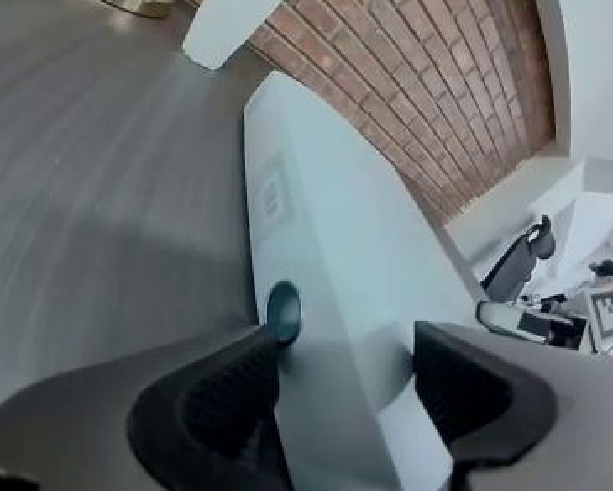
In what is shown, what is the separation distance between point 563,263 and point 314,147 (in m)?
4.267

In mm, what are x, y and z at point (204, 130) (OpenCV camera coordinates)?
(-93, -98, 205)

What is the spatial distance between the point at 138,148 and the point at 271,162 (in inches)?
3.64

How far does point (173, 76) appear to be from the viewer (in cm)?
21.2

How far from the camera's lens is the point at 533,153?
90.9cm

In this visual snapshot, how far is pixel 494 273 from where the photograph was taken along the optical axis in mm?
1015

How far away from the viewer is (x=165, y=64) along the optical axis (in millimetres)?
212

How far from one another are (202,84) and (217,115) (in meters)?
0.054

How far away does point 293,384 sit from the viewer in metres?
0.100

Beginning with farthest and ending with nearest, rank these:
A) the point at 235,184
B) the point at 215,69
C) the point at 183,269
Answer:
1. the point at 215,69
2. the point at 235,184
3. the point at 183,269

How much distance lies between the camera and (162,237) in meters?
0.133

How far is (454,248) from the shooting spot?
74.8cm

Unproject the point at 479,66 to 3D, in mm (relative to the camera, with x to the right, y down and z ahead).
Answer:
(521, -540, 542)

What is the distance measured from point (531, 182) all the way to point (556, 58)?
65.5 cm

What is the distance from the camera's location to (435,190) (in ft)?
3.297

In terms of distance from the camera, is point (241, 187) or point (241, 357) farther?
point (241, 187)

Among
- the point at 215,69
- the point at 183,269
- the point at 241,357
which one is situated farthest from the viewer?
the point at 215,69

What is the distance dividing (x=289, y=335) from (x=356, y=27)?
0.649 m

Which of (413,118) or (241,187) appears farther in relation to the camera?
(413,118)

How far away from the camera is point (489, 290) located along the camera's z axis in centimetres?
106.3

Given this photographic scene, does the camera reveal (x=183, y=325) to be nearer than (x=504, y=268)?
Yes

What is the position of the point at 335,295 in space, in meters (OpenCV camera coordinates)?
(0.011, 0.020, 0.100)

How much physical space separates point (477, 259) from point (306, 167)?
139.1 cm
